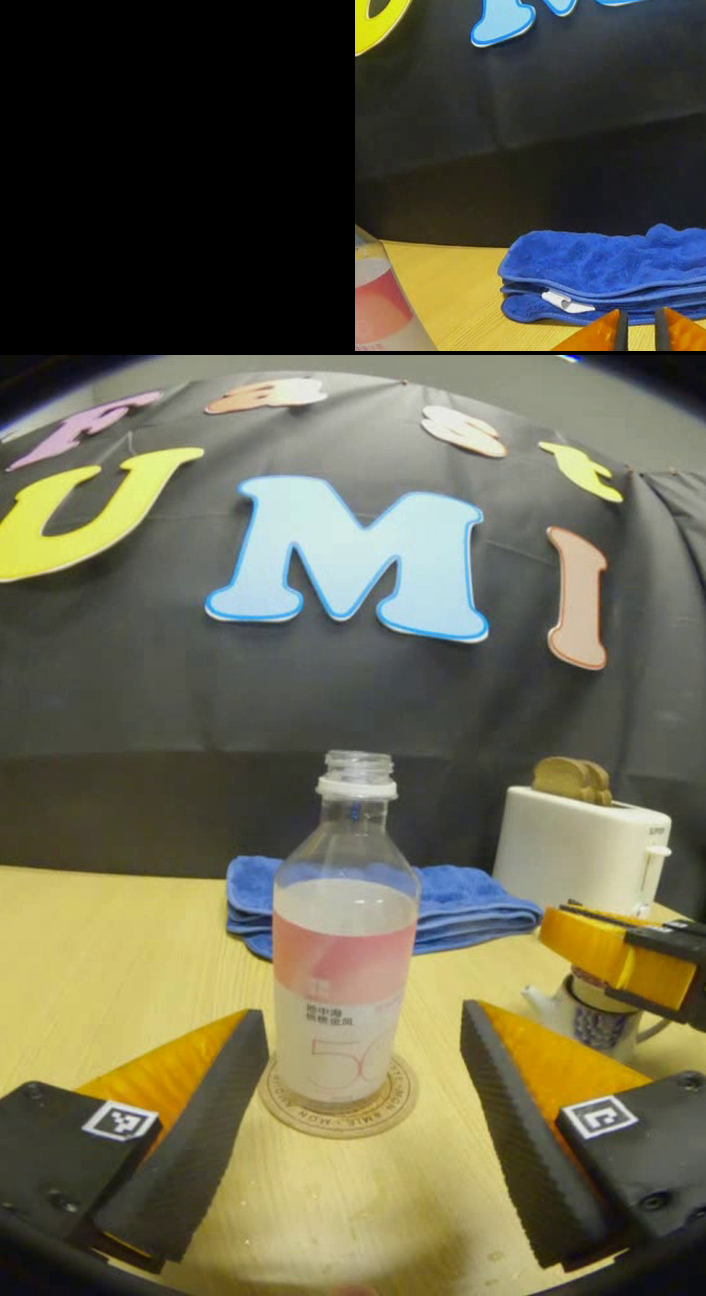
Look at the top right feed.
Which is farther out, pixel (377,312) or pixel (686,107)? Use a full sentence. In terms of distance to the camera, between pixel (377,312) and pixel (686,107) the larger belongs to pixel (686,107).
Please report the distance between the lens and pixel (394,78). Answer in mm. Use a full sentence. The distance from the camera to pixel (394,78) comes out to 583 mm.
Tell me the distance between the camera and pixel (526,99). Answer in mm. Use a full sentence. The estimated depth of pixel (526,99) from the camera is 466 mm.
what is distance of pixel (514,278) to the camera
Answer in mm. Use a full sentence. Pixel (514,278) is at a depth of 351 mm.
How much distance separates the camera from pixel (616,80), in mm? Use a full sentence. Pixel (616,80) appears at a camera distance of 404 mm.
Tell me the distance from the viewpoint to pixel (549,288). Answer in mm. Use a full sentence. Looking through the camera, pixel (549,288) is about 324 mm away.
